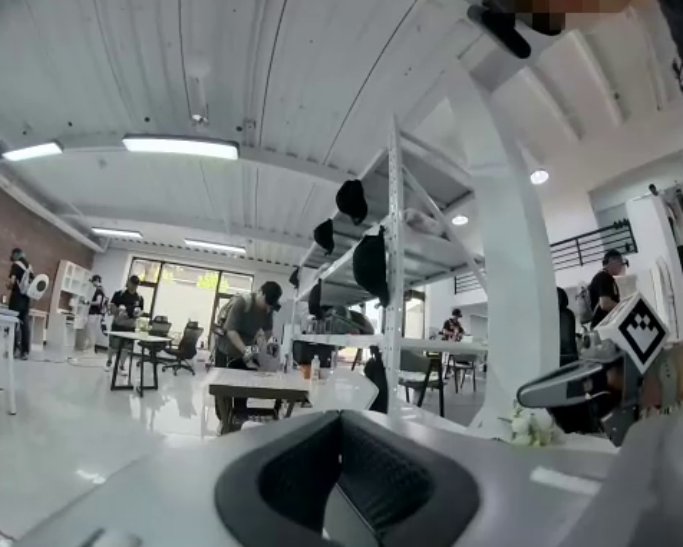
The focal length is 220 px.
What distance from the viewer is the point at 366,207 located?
3.468 ft

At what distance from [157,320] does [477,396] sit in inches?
260.28

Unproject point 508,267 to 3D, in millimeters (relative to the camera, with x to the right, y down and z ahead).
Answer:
(650, -40, 730)

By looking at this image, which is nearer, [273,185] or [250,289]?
[273,185]

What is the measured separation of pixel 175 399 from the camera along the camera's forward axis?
2101mm

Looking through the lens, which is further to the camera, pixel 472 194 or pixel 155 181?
pixel 155 181

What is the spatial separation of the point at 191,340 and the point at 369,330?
4.067 meters

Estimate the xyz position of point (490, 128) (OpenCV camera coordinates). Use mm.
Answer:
(742, -761, 896)

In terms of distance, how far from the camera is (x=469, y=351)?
2.622 feet

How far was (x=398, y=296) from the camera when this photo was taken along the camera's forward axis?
2.142 ft

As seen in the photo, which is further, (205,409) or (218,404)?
(205,409)

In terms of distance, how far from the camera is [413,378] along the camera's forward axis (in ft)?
5.085

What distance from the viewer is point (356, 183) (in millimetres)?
1096

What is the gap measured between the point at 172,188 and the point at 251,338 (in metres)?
2.708

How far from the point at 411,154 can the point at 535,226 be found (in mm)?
634

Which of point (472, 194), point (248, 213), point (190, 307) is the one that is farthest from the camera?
point (190, 307)

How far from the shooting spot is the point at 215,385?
110.5 centimetres

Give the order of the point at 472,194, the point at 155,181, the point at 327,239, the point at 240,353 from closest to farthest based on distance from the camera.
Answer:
the point at 472,194, the point at 327,239, the point at 240,353, the point at 155,181

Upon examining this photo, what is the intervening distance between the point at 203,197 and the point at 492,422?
4.052m

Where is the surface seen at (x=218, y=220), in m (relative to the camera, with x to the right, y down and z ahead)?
(-2.231, -1.023, 3.677)

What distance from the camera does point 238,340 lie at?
5.601 ft

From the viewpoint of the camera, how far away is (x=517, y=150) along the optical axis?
35.13 inches

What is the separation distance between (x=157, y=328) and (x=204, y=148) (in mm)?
4048
